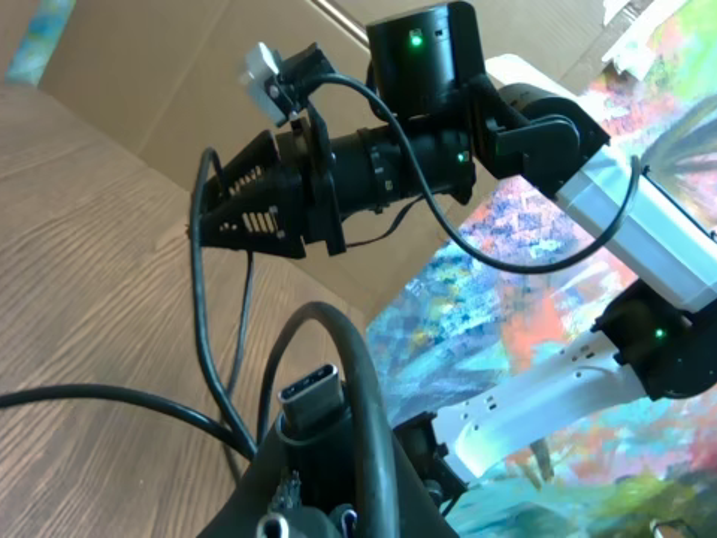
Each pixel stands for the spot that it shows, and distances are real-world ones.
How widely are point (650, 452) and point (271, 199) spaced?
4.416 feet

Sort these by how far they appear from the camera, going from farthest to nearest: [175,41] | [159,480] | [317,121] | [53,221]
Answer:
[175,41]
[53,221]
[159,480]
[317,121]

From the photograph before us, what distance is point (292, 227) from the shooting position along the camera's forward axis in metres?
0.329

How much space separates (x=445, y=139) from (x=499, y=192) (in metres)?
0.682

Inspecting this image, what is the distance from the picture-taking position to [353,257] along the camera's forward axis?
102.0 cm

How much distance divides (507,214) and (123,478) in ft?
2.726

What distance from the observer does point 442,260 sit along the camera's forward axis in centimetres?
105.2

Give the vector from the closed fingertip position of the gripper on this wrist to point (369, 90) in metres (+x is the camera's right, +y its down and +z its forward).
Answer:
(0.012, -0.155, 0.234)

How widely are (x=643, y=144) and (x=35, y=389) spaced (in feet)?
3.409

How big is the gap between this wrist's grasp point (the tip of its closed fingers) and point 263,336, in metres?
0.672

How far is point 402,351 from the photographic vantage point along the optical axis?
1.144 m

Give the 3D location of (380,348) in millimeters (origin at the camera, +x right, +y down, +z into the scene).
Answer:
(50, 187, 1142)

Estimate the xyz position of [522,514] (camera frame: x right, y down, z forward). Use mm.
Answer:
(454, 683, 1357)

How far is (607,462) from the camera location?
1.277 meters

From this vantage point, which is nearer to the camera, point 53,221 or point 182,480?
point 182,480

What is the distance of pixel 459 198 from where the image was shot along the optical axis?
37.1 cm

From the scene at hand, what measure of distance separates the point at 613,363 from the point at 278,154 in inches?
13.75

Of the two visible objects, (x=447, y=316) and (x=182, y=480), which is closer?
(x=182, y=480)

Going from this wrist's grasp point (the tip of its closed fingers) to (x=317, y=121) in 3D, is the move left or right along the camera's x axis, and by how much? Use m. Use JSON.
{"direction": "left", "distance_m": 0.023}

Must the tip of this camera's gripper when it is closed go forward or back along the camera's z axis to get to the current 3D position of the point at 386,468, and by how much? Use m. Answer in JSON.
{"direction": "back", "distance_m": 0.024}

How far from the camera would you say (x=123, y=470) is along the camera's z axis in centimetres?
43.7

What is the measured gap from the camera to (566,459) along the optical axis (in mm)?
1273

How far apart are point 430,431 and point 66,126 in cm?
79.4

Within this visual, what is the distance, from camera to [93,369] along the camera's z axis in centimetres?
49.6

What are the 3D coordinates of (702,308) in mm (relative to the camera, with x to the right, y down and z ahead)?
(291, 33, 418)

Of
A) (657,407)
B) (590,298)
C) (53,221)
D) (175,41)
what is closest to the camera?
(53,221)

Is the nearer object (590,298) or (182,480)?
(182,480)
